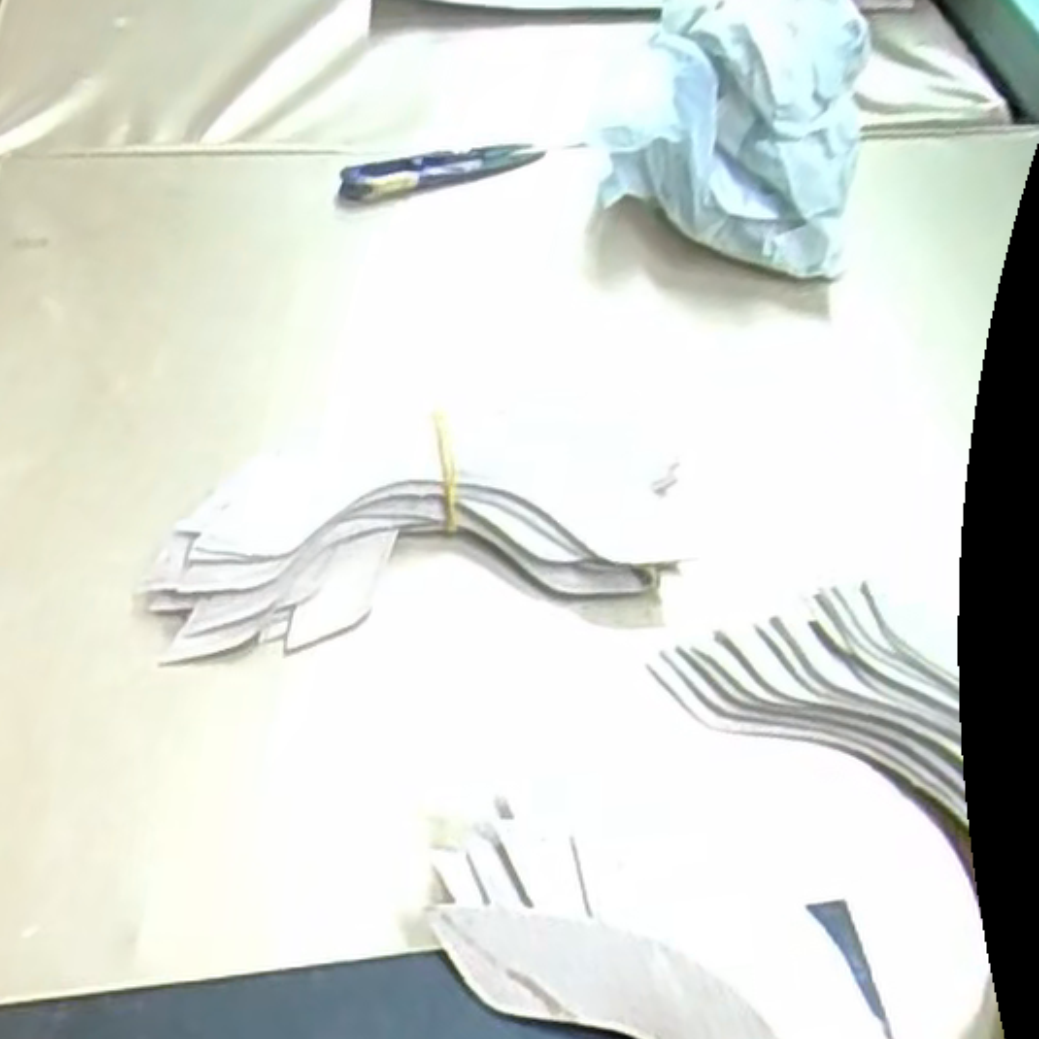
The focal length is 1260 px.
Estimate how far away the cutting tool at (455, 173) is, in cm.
59.4
